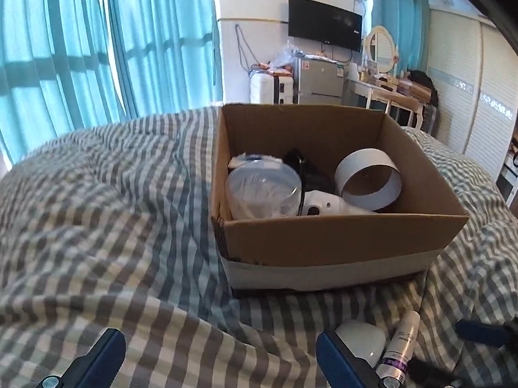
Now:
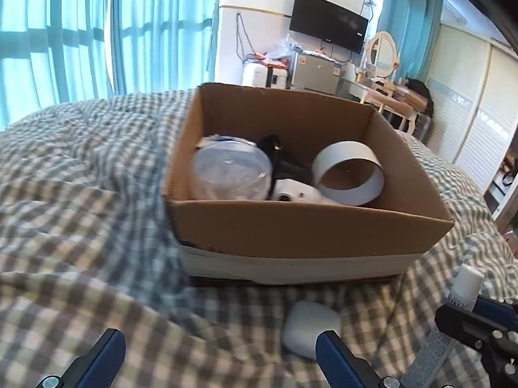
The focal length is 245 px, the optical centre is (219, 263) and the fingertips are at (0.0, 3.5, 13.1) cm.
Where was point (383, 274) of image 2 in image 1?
[409, 271]
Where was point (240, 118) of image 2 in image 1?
[263, 135]
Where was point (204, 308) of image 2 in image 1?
[250, 318]
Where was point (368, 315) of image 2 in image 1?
[398, 311]
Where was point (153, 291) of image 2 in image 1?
[200, 305]
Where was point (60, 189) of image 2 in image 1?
[99, 214]
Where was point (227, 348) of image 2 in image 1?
[274, 353]
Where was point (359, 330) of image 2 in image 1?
[390, 326]
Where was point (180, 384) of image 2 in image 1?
out of view
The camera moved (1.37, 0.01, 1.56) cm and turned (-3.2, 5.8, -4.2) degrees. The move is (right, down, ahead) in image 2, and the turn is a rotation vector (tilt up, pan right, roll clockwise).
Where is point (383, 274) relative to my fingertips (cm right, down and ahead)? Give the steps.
In image 1: (409, 271)
Lens distortion: too large to triangulate
Depth: about 19.1 cm
Right of the camera: about 15.3 cm
Down from the camera: about 1.0 cm
Offset = (right, down, depth) - fingertips = (15.3, 1.0, 19.1) - (0.0, 3.5, 13.1) = (15.3, -2.5, 6.0) cm
Is that point where the fingertips would close? no
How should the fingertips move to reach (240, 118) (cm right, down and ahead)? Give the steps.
In image 1: (263, 135)
Lens distortion: too large to triangulate
Depth: about 24.3 cm
Right of the camera: about 2.3 cm
Down from the camera: about -16.6 cm
Offset = (right, down, depth) - fingertips = (2.3, -16.6, 24.3) - (0.0, 3.5, 13.1) = (2.3, -20.1, 11.2) cm
Is that point where the fingertips would close? no
